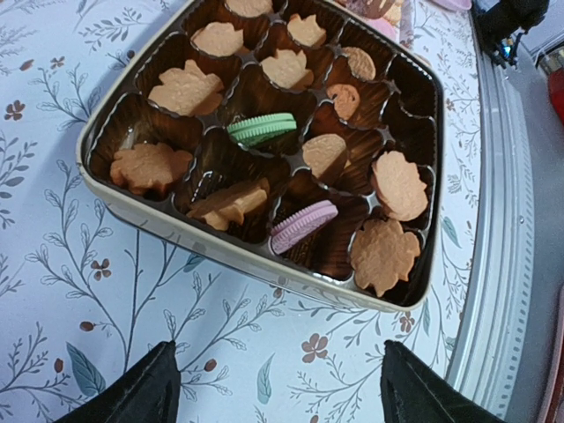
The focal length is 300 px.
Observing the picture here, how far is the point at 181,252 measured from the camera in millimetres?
159

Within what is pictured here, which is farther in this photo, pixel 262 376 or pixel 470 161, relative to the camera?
pixel 470 161

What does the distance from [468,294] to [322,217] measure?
0.190m

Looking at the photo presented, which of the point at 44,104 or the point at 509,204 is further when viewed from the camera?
the point at 509,204

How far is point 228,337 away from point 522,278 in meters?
0.332

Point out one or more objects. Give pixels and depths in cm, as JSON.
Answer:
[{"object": "box", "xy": [220, 242], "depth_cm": 11.1}]

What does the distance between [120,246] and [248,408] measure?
118 mm

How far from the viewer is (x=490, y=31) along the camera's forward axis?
0.396 meters

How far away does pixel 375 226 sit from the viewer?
156 millimetres

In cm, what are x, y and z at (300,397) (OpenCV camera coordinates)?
(1.3, 11.7, 16.0)

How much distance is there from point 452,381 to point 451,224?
0.141 metres

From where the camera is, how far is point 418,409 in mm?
62

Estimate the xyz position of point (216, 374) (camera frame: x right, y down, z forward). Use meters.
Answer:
(-0.035, 0.093, 0.148)

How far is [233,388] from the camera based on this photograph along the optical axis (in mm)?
149

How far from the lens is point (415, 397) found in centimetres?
6.4

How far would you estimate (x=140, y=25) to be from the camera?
7.16 inches

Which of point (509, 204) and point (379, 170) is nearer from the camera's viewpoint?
point (379, 170)

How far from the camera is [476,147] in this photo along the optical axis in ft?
0.932
